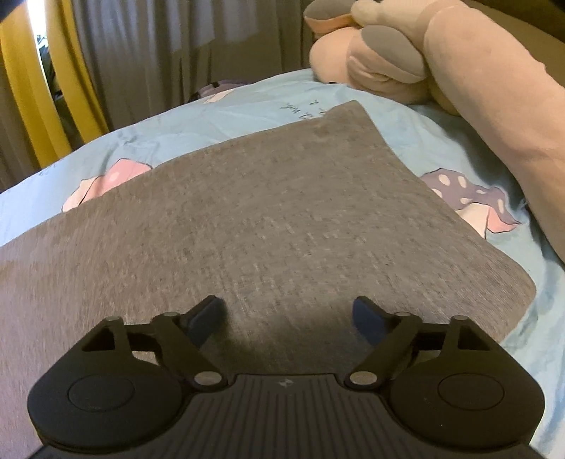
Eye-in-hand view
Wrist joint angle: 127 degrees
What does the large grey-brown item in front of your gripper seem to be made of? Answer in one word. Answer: Fabric
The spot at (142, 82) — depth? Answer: It's roughly 0.797 metres from the lens.
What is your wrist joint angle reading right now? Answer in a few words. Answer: 127 degrees
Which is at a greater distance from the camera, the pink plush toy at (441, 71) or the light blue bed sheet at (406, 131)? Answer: I think the light blue bed sheet.
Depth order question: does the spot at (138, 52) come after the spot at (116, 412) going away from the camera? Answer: Yes.
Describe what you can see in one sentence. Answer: A grey-brown piece of fabric lies on a light blue printed bed sheet in front of my black gripper, with a pinkish plush toy at the upper right and yellow and grey curtains behind.
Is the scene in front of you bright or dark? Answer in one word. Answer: Bright
